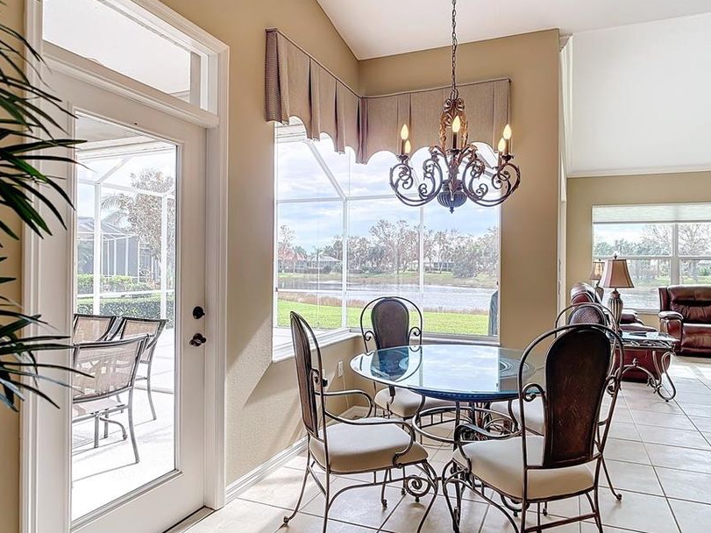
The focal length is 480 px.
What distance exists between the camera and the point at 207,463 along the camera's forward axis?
2.62m

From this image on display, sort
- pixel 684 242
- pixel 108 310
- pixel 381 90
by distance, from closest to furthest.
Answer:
pixel 108 310 < pixel 381 90 < pixel 684 242

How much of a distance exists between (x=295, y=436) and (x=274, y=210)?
61.3 inches

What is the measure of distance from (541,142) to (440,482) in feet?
8.20

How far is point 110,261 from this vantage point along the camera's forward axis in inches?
86.0

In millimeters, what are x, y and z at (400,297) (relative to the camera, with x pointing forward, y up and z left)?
(4034, -263, -384)

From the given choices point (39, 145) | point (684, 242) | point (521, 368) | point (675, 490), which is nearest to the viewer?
point (39, 145)

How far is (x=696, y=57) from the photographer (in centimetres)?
440

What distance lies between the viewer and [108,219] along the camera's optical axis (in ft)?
7.09

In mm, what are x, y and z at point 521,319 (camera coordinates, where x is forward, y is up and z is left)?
(3586, -405, -1272)

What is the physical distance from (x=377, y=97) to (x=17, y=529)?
11.9 feet

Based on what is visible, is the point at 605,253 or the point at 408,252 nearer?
the point at 408,252

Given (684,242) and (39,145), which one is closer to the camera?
(39,145)

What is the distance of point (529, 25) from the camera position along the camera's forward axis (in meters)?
3.48

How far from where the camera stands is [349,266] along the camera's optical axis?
173 inches

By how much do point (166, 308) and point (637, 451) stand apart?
3.28 m

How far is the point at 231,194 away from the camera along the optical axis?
2.70 meters

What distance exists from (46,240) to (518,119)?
10.3 feet

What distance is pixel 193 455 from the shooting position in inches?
101

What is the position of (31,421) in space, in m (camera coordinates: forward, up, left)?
(1.74, -0.54, 1.13)

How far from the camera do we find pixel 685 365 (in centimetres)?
602

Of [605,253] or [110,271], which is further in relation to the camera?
[605,253]

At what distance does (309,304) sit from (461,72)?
226 cm
